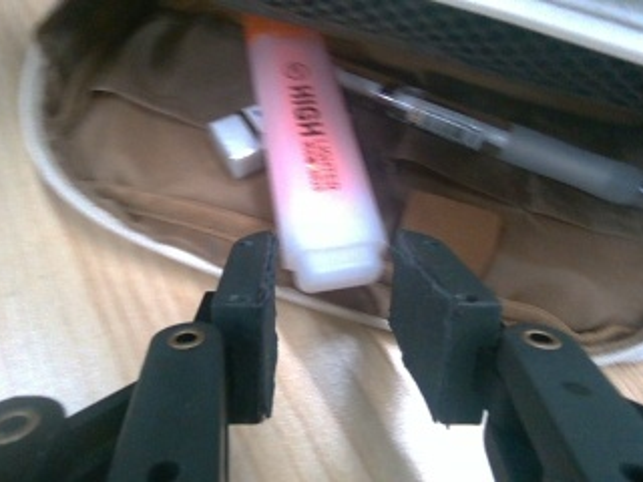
Is the spot at pixel (603,286) nearer to the camera than the spot at pixel (87,23), or the other way round? Tell me briefly.
Answer: The nearer one is the spot at pixel (603,286).
Tell me the distance from the viewpoint to the spot at pixel (324,177). Roughly is fine. Tell me briefly.
Answer: 11 centimetres from the camera.
Quick one: the spot at pixel (501,344) or the spot at pixel (135,256), which is farther out from the camera? Tell me briefly.
Answer: The more distant is the spot at pixel (135,256).
